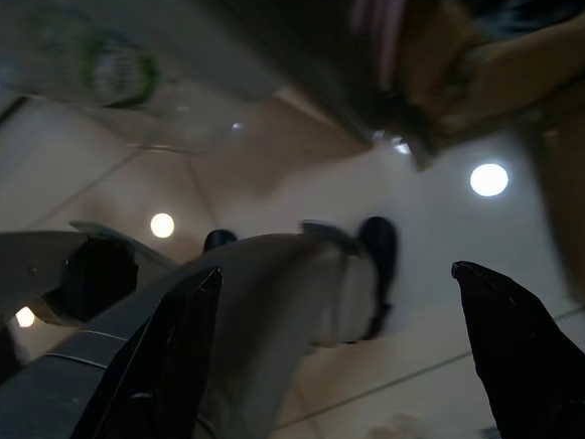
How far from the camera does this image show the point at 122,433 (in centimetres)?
7.0

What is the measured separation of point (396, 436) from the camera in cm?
58.8

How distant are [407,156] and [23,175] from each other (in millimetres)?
782

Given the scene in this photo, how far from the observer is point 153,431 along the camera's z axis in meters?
0.076

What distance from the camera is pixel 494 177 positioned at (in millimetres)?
565

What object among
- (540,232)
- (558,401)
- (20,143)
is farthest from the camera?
(20,143)

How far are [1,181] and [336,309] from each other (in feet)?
2.873

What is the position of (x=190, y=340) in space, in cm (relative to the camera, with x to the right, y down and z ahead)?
(-2.2, 2.6, 9.1)

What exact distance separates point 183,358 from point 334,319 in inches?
10.10

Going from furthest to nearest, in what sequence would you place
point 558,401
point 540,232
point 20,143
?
point 20,143 → point 540,232 → point 558,401

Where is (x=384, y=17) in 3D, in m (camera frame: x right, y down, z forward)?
(0.058, -0.129, 0.254)

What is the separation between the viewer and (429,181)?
588 mm

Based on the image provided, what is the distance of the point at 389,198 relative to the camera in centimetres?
60.2

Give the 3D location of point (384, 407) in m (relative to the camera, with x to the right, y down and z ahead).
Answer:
(0.134, 0.273, 0.598)

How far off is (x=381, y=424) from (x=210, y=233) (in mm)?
390

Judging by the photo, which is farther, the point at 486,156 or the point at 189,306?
the point at 486,156

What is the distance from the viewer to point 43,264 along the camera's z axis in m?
0.357

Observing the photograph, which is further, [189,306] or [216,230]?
[216,230]

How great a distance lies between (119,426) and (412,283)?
563mm

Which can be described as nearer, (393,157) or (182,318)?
(182,318)

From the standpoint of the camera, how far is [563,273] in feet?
1.747

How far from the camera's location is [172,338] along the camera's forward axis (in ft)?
0.273

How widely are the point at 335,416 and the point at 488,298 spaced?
599 millimetres
